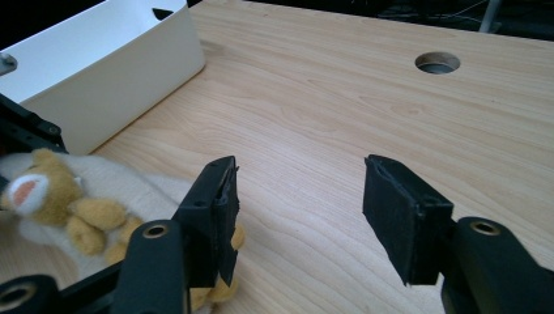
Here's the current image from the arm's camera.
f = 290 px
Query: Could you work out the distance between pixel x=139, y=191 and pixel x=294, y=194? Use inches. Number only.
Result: 5.2
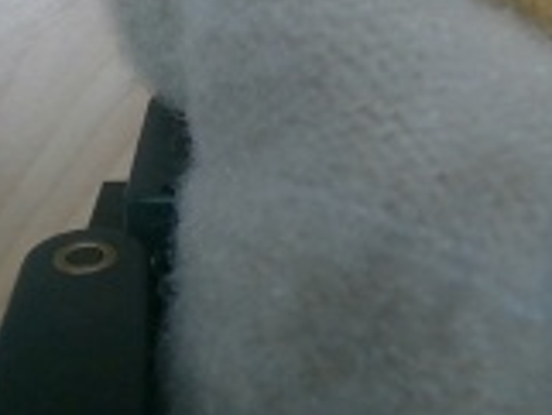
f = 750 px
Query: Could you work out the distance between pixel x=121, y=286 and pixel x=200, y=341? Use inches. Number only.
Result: 0.5
